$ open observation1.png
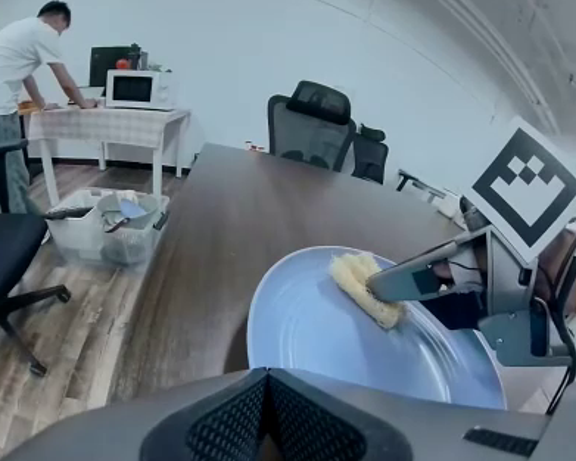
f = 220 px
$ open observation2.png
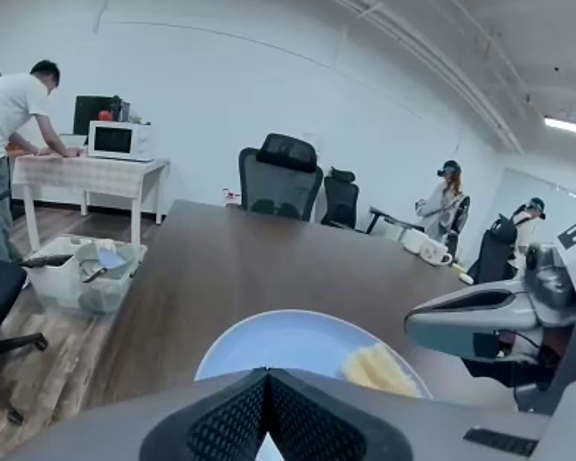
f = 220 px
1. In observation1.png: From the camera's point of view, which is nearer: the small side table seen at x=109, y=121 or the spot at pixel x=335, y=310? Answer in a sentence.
Of the small side table seen at x=109, y=121 and the spot at pixel x=335, y=310, the shallower in depth is the spot at pixel x=335, y=310.
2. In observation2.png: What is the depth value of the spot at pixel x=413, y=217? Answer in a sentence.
From where the picture was taken, the spot at pixel x=413, y=217 is about 351.3 cm away.
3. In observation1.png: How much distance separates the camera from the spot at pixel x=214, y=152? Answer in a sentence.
The image puts the spot at pixel x=214, y=152 at a depth of 58.5 cm.
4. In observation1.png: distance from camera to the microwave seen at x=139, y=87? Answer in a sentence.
The microwave seen at x=139, y=87 sits 118.6 cm from the camera.
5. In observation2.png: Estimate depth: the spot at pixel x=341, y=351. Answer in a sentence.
The spot at pixel x=341, y=351 has a depth from the camera of 26.1 cm.
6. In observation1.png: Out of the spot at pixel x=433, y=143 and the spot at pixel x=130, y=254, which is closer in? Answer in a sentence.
From the camera's viewpoint, the closer of the spot at pixel x=433, y=143 and the spot at pixel x=130, y=254 is the spot at pixel x=130, y=254.
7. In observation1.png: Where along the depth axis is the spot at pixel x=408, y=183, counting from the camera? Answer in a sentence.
Along the camera's viewing axis, the spot at pixel x=408, y=183 is 276.5 cm out.
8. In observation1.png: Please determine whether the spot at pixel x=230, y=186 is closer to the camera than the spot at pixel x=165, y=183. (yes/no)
yes
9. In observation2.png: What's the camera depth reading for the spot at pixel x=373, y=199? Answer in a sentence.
Measured from the camera, the spot at pixel x=373, y=199 is 317.2 cm away.
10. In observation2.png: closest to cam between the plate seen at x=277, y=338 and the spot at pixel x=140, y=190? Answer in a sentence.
In the comparison between the plate seen at x=277, y=338 and the spot at pixel x=140, y=190, the closer to the camera is the plate seen at x=277, y=338.
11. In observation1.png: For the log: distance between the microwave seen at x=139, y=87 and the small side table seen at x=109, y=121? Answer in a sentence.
A string stretched from the microwave seen at x=139, y=87 to the small side table seen at x=109, y=121 would measure 29.7 cm.
